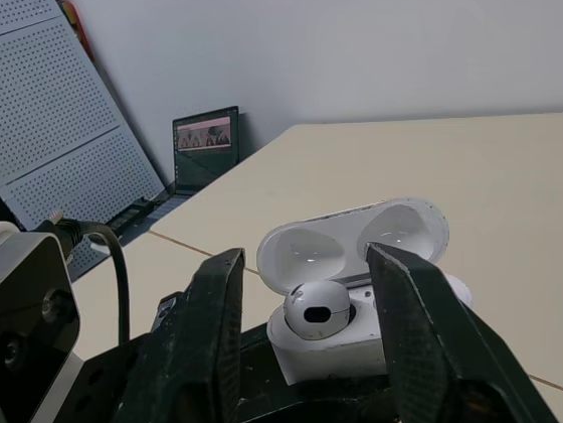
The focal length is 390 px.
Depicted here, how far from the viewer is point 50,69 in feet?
3.353

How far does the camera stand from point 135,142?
1.186 m

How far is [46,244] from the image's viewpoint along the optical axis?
108mm

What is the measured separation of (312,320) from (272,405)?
23 mm

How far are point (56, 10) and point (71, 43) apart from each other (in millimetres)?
84

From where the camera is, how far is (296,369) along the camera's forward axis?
0.325ft

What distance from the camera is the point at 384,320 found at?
8.8 centimetres

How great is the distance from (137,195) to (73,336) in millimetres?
1148

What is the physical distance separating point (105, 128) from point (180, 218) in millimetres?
621

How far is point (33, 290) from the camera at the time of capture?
10.1 centimetres

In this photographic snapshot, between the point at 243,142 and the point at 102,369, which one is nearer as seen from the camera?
the point at 102,369

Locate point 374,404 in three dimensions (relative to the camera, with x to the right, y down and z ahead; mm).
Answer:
(23, 47, 96)

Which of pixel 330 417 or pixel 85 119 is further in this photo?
pixel 85 119

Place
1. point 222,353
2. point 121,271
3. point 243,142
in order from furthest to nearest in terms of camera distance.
point 243,142 > point 121,271 > point 222,353

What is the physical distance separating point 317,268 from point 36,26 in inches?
47.01

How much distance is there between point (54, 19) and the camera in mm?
1022

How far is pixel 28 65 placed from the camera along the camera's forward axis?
99.1cm

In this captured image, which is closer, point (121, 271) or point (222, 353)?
point (222, 353)

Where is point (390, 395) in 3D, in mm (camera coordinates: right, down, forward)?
(27, 45, 96)

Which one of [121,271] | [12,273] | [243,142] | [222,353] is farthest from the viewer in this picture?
[243,142]

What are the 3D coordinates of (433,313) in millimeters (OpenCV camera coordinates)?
(26, 17, 67)

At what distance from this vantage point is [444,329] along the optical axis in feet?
0.212

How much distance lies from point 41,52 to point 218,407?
121.1 centimetres
